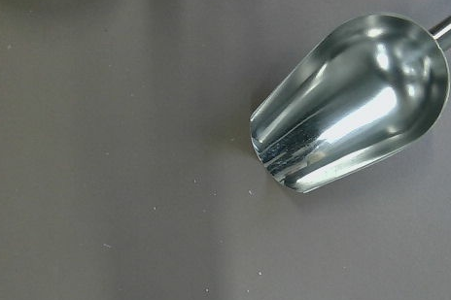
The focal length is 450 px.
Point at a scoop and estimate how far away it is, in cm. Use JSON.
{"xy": [350, 104], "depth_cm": 32.5}
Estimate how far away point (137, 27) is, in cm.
35.4
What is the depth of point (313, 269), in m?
0.35
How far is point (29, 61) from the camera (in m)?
0.35
